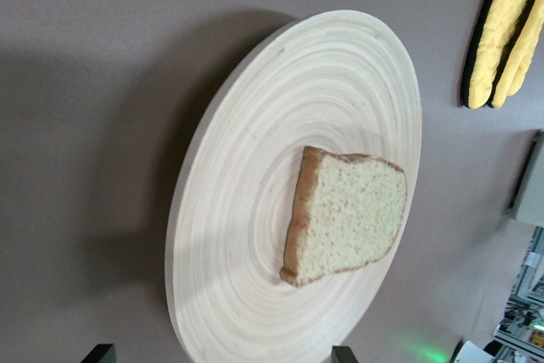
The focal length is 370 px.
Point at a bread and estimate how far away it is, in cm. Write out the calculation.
Pixel: (351, 216)
Edges: (337, 271), (358, 154)
Apparent size = sqrt((358 - 337)^2 + (271 - 154)^2) = 119 px
Real size: about 10.9 cm
Distance = focal length * real size / apparent size = 370 * 10.9 / 119 = 33.9 cm
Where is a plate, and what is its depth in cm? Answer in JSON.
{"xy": [243, 281], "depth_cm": 28.1}
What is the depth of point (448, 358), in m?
1.080
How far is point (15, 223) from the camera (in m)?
0.178
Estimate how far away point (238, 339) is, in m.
0.281
